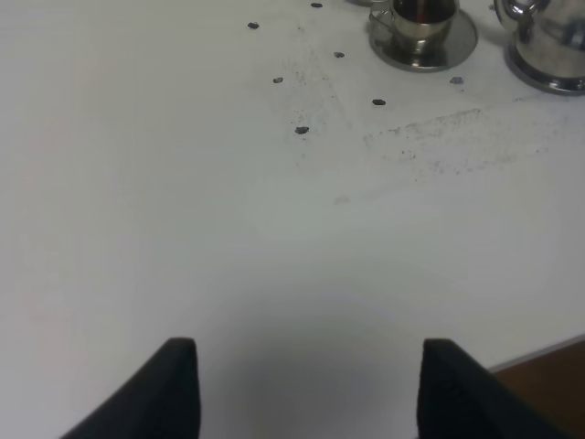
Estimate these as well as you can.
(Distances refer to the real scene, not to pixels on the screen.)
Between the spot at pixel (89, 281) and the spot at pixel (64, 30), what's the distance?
Around 11.0 inches
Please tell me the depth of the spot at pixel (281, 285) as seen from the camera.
Around 14.6 inches
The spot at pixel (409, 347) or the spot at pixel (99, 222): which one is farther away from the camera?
The spot at pixel (99, 222)
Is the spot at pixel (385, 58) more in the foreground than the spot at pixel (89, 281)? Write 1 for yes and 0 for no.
0
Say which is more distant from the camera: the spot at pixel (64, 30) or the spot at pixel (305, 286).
The spot at pixel (64, 30)
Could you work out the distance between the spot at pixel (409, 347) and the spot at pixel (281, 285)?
Around 3.6 inches
